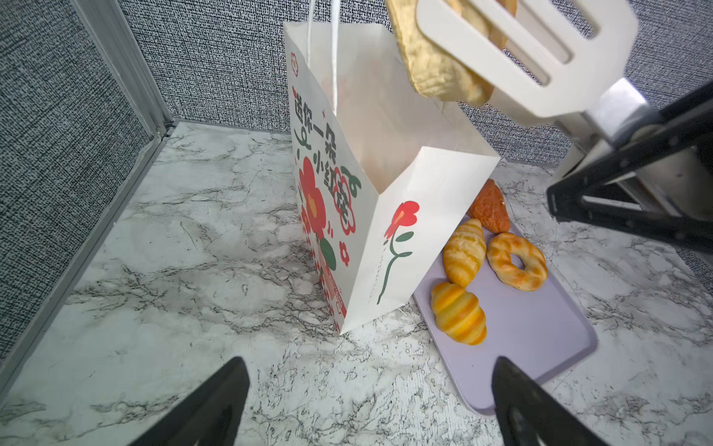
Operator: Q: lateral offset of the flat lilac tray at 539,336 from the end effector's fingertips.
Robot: 0.274 metres right, roughly.
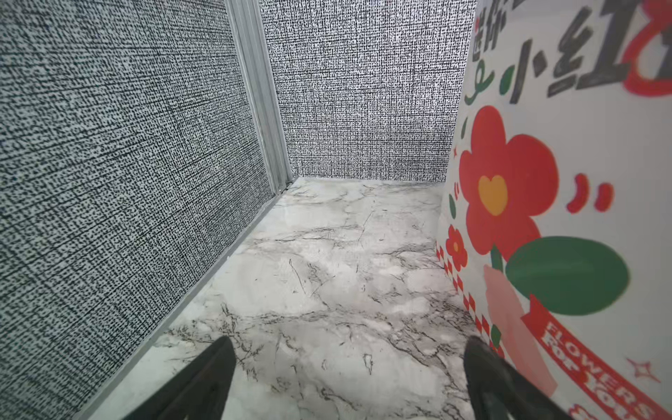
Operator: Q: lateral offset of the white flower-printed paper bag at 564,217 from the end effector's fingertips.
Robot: 0.107 metres right, roughly.
